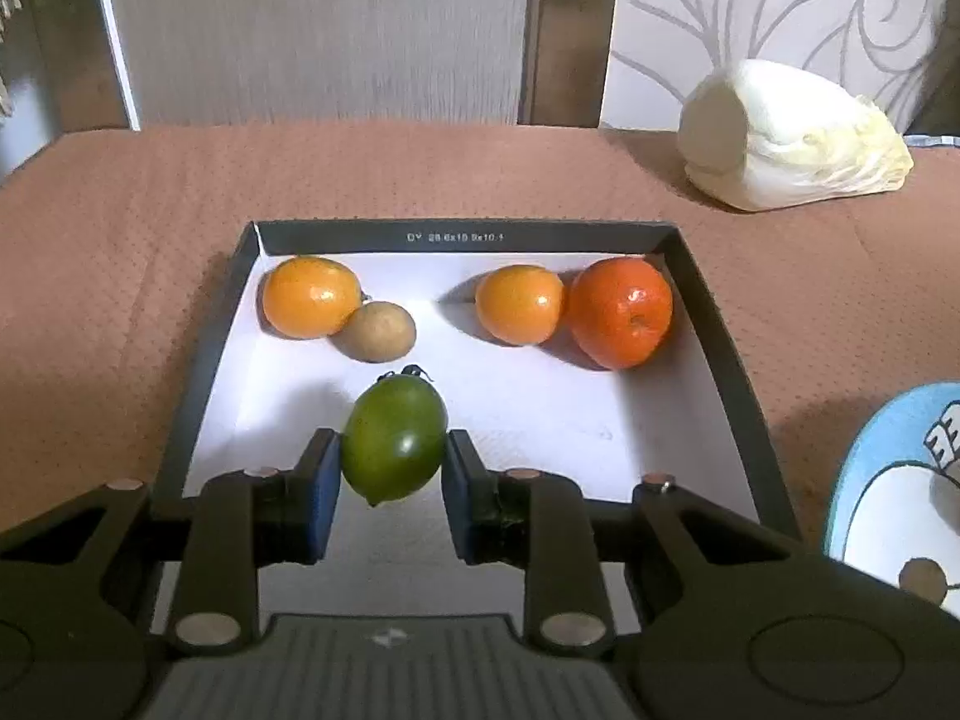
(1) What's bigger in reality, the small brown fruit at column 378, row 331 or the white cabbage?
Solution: the white cabbage
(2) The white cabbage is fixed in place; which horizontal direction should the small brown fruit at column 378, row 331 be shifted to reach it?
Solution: right
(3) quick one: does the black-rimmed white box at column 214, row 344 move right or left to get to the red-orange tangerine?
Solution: right
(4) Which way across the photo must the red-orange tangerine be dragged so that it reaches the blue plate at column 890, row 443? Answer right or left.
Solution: right
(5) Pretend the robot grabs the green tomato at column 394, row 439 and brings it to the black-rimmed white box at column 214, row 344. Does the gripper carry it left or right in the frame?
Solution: left
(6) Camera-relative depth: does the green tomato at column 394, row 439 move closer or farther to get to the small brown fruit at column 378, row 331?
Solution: farther
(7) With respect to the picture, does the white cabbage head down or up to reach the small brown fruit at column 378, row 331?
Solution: down
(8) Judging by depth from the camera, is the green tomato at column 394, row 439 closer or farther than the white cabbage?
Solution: closer
